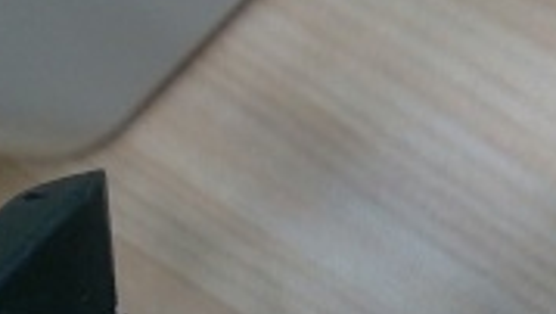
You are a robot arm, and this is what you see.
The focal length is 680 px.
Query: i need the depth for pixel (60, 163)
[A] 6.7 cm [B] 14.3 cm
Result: B
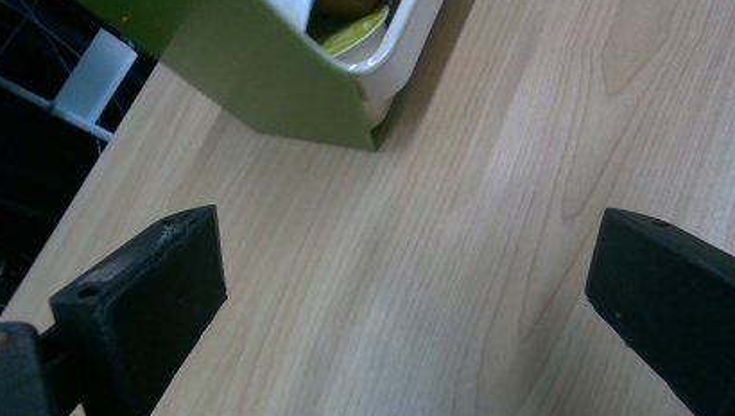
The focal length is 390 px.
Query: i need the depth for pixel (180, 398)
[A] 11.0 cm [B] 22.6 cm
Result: B
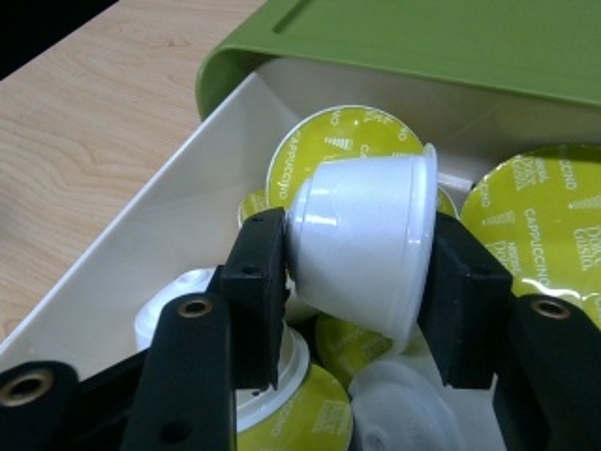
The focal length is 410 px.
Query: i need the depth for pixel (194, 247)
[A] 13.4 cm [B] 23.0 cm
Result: A
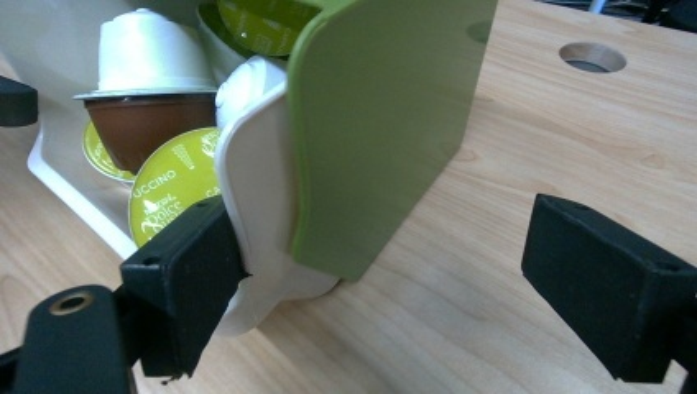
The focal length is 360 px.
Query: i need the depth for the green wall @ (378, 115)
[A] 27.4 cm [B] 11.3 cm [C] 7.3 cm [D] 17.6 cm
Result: B
